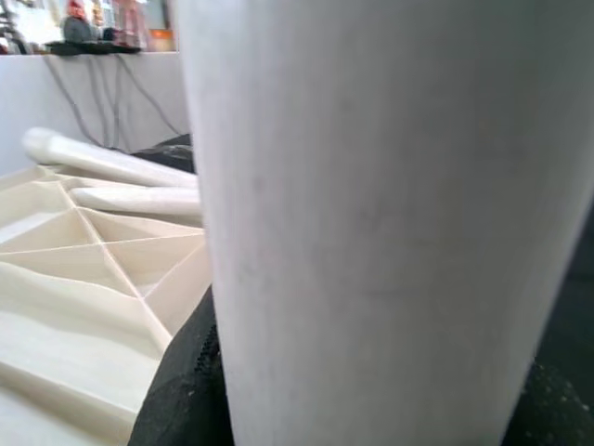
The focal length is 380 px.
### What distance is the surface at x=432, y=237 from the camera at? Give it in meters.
About 0.048 meters from the camera.

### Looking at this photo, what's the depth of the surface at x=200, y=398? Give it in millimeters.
The camera is 59 millimeters from the surface at x=200, y=398.

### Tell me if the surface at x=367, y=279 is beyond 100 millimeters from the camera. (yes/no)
No

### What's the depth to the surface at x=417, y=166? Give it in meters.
It's about 0.044 meters away.

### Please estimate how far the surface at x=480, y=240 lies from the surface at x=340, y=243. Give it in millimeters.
Estimated: 18 millimeters.

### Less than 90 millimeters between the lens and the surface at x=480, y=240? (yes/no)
Yes

